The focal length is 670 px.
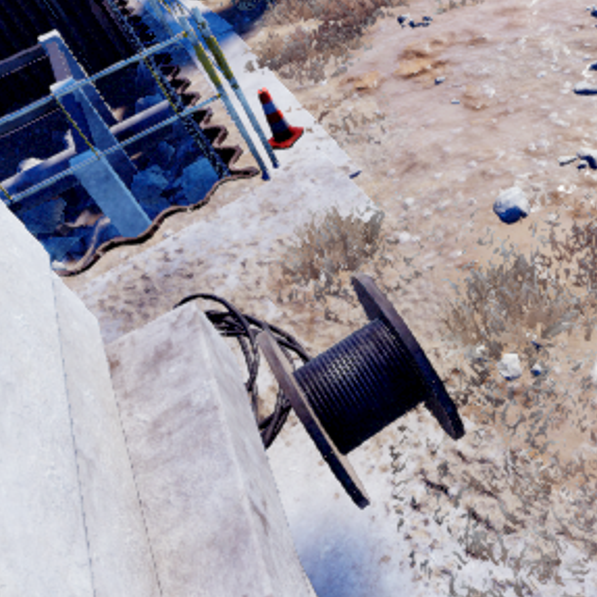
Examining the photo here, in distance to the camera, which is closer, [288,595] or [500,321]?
[288,595]

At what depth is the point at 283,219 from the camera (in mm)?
4981

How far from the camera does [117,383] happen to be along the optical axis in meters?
2.12

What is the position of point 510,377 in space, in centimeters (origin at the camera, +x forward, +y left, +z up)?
(323, -106, -39)

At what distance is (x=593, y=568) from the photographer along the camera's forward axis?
257 centimetres

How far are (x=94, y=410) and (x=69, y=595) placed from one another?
69 cm

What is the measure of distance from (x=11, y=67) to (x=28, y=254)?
23.5m

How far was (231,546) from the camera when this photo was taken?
160cm

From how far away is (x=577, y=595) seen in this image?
254cm

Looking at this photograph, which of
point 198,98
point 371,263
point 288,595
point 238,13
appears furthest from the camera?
point 238,13

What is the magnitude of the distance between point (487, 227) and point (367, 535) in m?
1.86

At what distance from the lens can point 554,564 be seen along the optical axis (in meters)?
2.65

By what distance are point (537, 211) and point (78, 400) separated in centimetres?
297

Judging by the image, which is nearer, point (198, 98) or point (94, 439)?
point (94, 439)

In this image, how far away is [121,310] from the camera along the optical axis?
16.4ft

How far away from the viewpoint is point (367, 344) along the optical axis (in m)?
2.97

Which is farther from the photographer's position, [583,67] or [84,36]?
[84,36]

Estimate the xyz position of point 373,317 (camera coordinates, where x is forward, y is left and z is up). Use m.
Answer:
(3.25, -0.38, -0.08)

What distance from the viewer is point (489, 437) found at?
3129 millimetres

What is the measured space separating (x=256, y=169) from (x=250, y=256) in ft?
3.70

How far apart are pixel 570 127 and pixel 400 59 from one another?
2.15 meters

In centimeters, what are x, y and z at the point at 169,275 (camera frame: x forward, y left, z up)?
(506, 87, 19)

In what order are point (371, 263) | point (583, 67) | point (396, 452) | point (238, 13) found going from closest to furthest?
point (396, 452) < point (371, 263) < point (583, 67) < point (238, 13)
